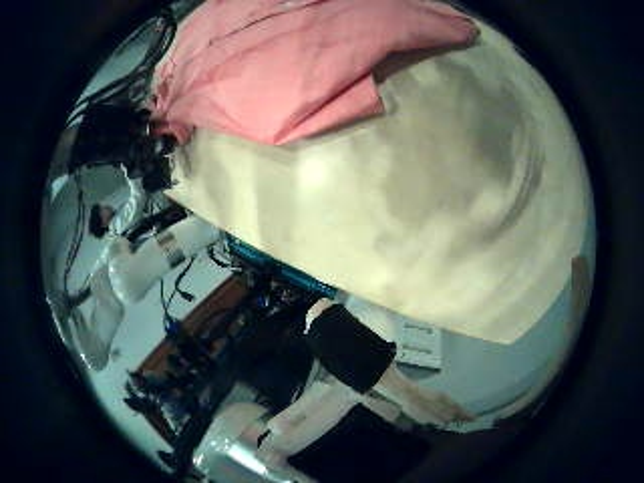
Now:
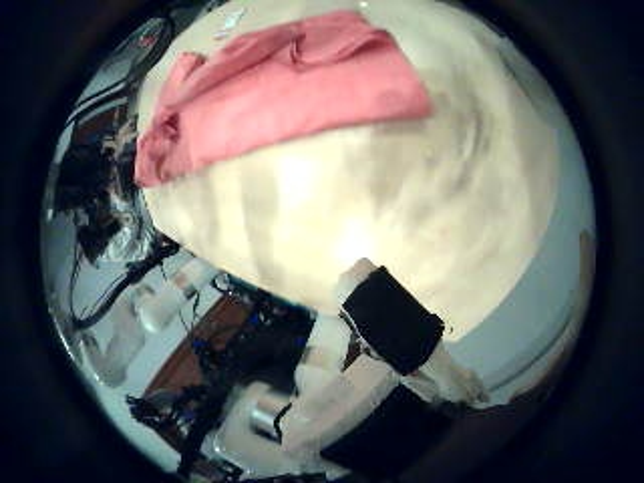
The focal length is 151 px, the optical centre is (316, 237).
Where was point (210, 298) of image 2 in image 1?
[216, 279]
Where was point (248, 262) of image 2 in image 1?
[251, 207]
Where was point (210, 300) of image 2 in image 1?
[216, 281]
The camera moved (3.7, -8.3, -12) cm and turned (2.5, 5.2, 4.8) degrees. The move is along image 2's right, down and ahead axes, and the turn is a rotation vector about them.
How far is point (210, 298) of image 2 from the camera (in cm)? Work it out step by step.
Match in image 1: (216, 279)
Lens distortion: too large to triangulate
Depth ≈ 143.8 cm
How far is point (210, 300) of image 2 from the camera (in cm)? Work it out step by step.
Match in image 1: (216, 281)
Lens distortion: too large to triangulate
Depth ≈ 141.8 cm
